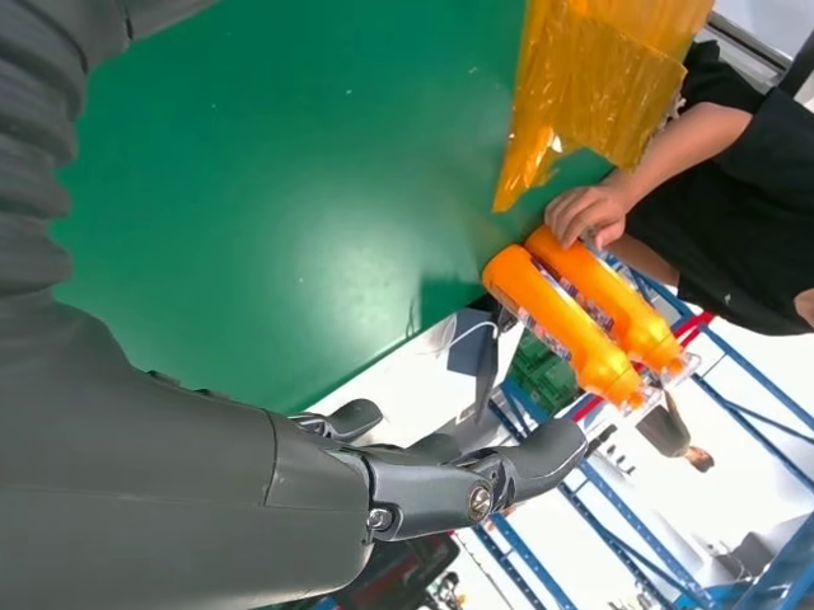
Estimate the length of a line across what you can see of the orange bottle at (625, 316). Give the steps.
True size ≈ 22.6 cm
Endpoints: (538, 228), (682, 373)
Size in the image = sqrt((682 - 538)^2 + (373 - 228)^2) = 204 px
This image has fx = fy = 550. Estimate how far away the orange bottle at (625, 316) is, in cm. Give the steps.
Distance = focal length * true size / size in the image = 550 * 22.6 / 204 = 60.9 cm
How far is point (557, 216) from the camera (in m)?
0.604
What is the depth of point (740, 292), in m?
0.829
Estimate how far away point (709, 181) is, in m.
0.796
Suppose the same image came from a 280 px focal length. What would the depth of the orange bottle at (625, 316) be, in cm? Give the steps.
Distance = focal length * true size / size in the image = 280 * 22.6 / 204 = 31.0 cm
